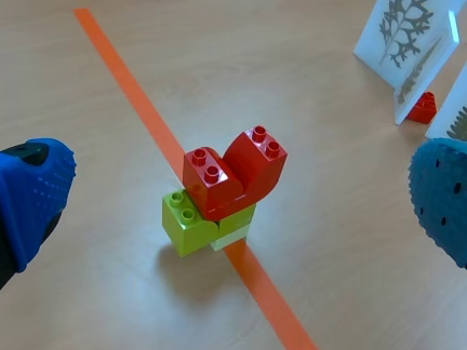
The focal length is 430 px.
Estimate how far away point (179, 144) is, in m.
0.405
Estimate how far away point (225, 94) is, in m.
0.458
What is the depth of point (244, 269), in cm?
32.6
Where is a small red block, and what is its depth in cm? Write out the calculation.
Pixel: (421, 107)
Edges: (416, 122), (433, 97)
Size in the image = sqrt((433 - 416)**2 + (122 - 97)**2) = 30 px
Physical size ~ 3.3 cm
Distance = focal length * physical size / size in the image = 430 * 3.3 / 30 = 47.3 cm
